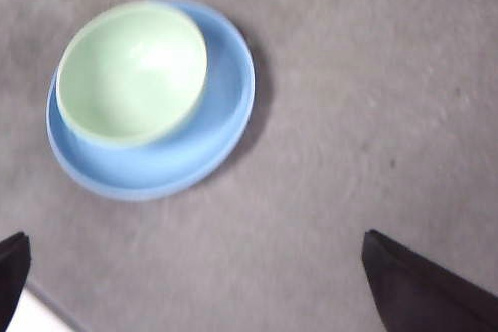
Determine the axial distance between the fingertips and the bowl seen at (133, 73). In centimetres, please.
about 32.2cm

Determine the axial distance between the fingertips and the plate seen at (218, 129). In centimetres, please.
about 27.1cm

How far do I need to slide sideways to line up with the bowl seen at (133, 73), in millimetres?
60mm to the left

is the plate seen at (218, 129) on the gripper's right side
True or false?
true

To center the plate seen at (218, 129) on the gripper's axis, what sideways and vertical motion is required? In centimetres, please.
2.0cm to the right, 6.6cm down

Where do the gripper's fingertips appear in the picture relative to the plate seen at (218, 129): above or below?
below

